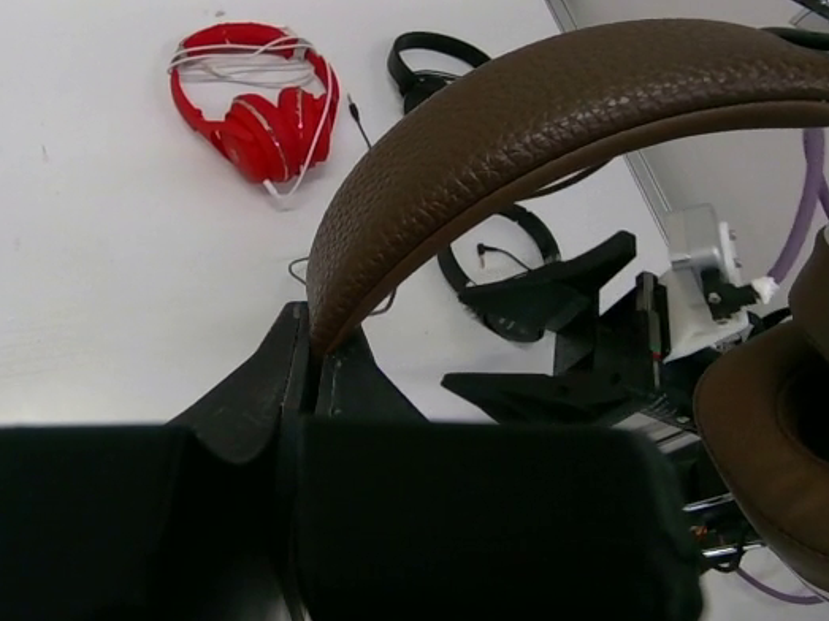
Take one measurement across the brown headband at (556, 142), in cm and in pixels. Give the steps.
Actual span: about 8.5 cm
Edges: (311, 248), (789, 43)
Span in pixels = sqrt((789 - 311)^2 + (248 - 43)^2) = 520 px
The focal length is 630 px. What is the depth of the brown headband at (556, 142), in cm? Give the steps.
Depth = focal length * actual span / span in pixels = 630 * 8.5 / 520 = 10.3 cm
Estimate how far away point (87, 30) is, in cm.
64.2
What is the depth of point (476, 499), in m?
0.032
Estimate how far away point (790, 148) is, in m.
0.758
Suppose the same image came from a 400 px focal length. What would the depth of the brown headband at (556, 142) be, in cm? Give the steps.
Depth = focal length * actual span / span in pixels = 400 * 8.5 / 520 = 6.5 cm
